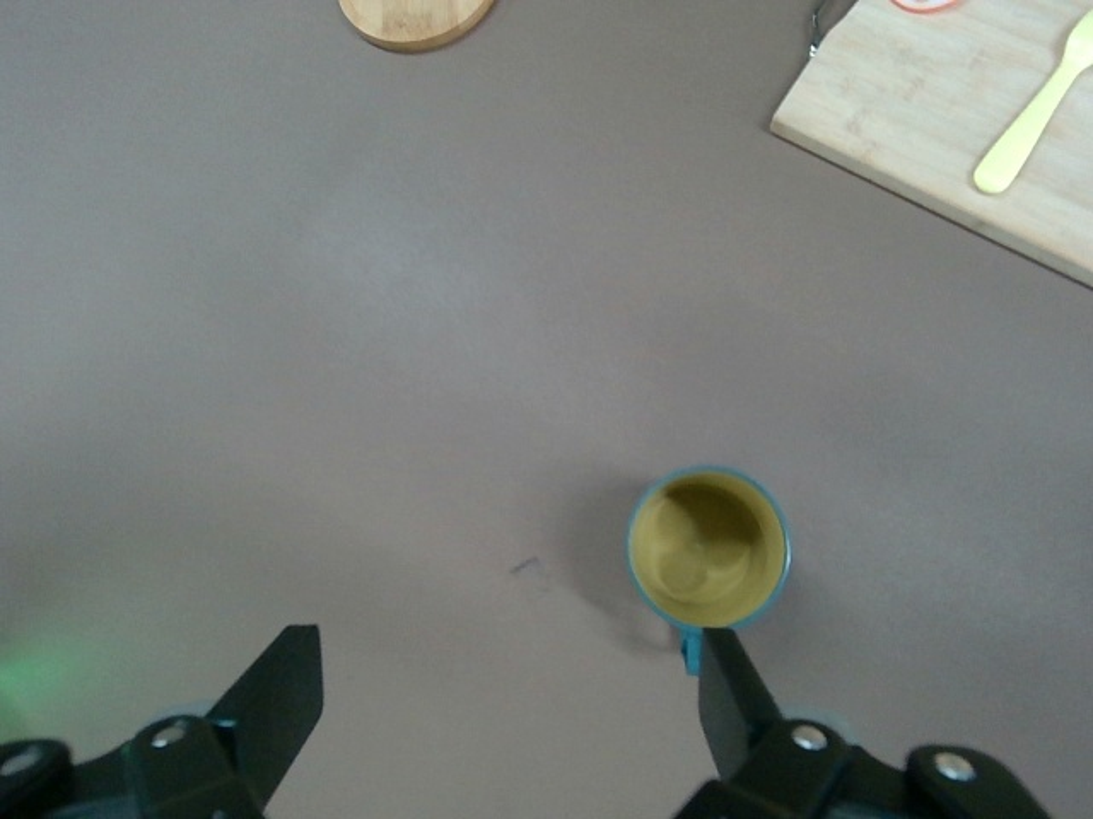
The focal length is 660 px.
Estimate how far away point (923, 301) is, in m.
0.435
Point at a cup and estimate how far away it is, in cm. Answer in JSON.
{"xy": [707, 538], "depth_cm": 36.4}
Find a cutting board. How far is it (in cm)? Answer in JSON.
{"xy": [905, 98], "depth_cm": 44.6}
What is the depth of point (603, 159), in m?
0.487
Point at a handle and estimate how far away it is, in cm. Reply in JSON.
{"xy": [1003, 161], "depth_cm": 42.5}
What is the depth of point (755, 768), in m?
0.098
